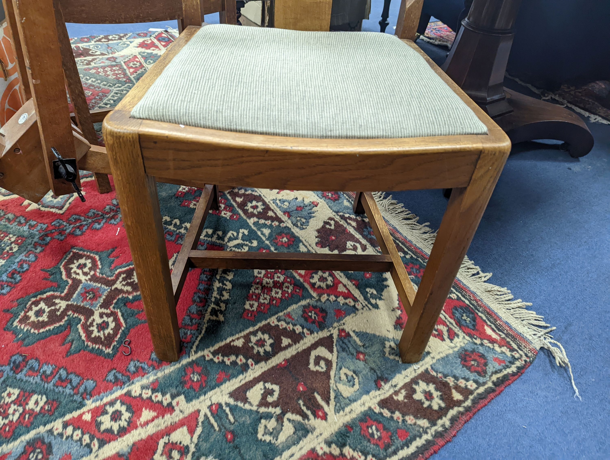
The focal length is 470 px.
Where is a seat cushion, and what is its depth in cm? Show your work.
Location: (304, 85)
Edges: (158, 78), (475, 115)
Size in the image = √((475 − 158)² + (115 − 78)²) = 319 px
Physical size ≈ 31.7 cm
Depth = focal length × physical size ÷ size in the image = 470 × 31.7 ÷ 319 = 46.7 cm
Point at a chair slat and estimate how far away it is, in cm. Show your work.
Location: (389, 250)
Edges: (365, 192), (409, 313)
Size in the image = √((409 − 365)² + (313 − 192)²) = 129 px
Physical size ≈ 18.8 cm
Depth = focal length × physical size ÷ size in the image = 470 × 18.8 ÷ 129 = 68.5 cm
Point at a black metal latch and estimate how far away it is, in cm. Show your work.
Location: (66, 170)
Edges: (52, 147), (84, 200)
Size in the image = √((84 − 52)² + (200 − 147)²) = 62 px
Physical size ≈ 8.1 cm
Depth = focal length × physical size ÷ size in the image = 470 × 8.1 ÷ 62 = 61.4 cm
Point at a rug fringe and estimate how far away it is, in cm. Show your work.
Location: (481, 285)
Edges: (373, 193), (580, 397)
Size in the image = √((580 − 373)² + (397 − 193)²) = 291 px
Physical size ≈ 45.6 cm
Depth = focal length × physical size ÷ size in the image = 470 × 45.6 ÷ 291 = 73.6 cm
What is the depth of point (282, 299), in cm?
69.5
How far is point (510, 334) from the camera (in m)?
0.669
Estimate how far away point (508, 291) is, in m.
0.737
